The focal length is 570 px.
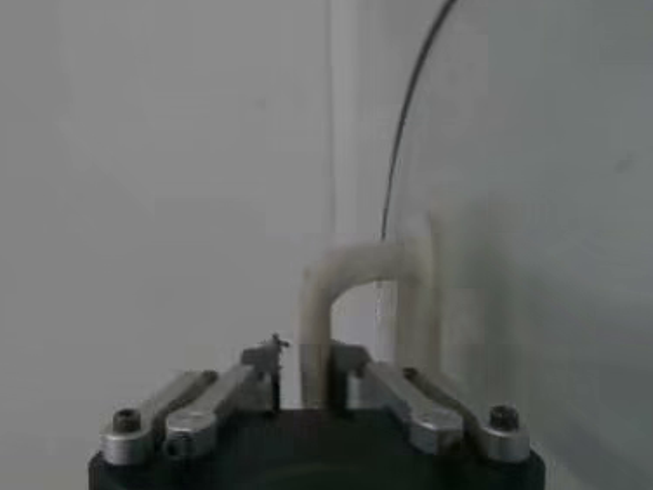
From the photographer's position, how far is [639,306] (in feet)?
0.48

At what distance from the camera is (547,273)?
7.17 inches

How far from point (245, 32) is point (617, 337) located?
1.500 ft

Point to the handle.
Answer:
(344,285)

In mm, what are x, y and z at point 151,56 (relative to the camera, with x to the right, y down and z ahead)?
(-161, -174, 507)

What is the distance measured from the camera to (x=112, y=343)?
521 millimetres

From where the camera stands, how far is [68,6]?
0.48 meters

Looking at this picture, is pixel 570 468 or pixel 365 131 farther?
pixel 365 131

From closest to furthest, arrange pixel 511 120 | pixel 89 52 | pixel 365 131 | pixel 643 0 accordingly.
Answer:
pixel 643 0 < pixel 511 120 < pixel 365 131 < pixel 89 52

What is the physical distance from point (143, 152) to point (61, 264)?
0.420 ft

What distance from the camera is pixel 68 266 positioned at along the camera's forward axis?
50.5 cm

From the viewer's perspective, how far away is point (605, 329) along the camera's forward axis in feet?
0.52

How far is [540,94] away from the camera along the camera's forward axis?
0.591ft

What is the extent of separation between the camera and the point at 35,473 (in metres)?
0.52

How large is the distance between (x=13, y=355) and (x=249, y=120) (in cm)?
30.8

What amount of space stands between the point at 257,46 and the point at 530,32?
1.267 ft

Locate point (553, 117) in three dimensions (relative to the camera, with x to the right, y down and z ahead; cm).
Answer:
(6.6, -3.8, 17.5)

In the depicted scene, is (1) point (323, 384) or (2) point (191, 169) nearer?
(1) point (323, 384)
